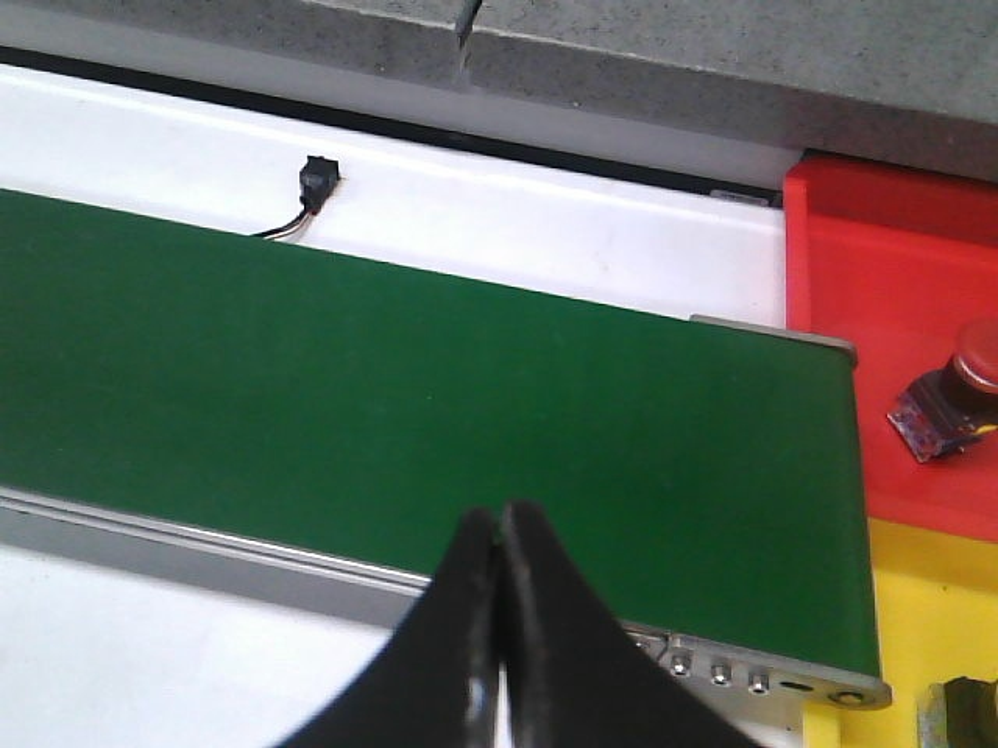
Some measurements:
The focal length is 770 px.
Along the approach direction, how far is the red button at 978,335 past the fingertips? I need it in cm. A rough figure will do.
24 centimetres
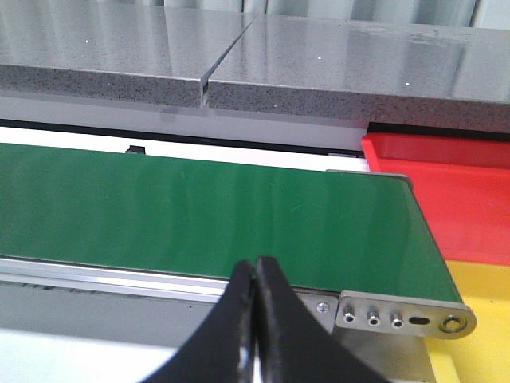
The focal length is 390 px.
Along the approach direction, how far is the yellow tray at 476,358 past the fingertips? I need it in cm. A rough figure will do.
12 centimetres
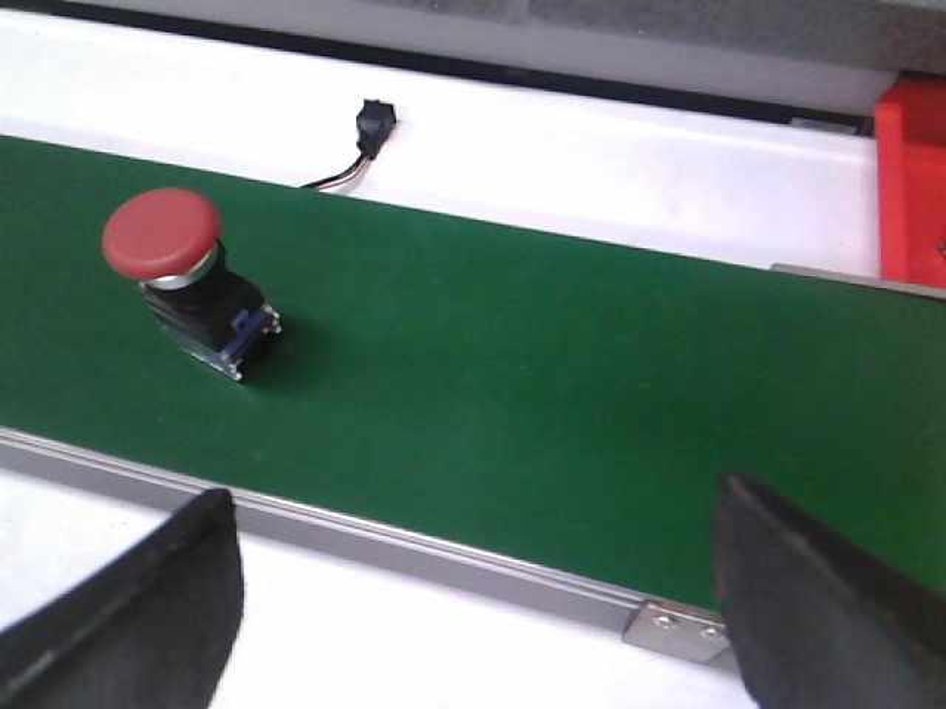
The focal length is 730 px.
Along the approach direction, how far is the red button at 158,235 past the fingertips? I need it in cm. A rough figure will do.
13 centimetres
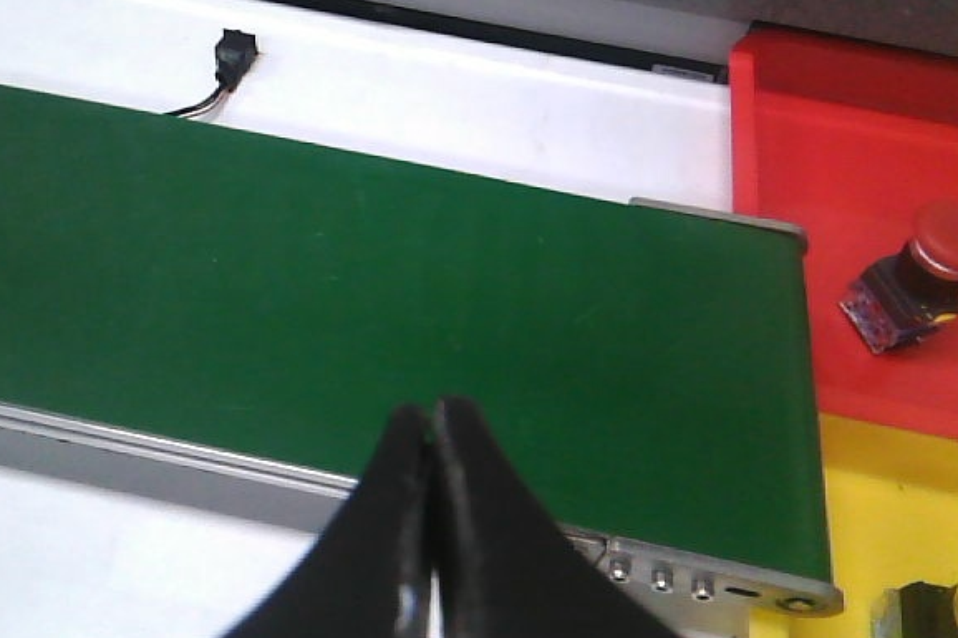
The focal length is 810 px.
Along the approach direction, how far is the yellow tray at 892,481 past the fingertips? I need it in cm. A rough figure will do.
21 centimetres
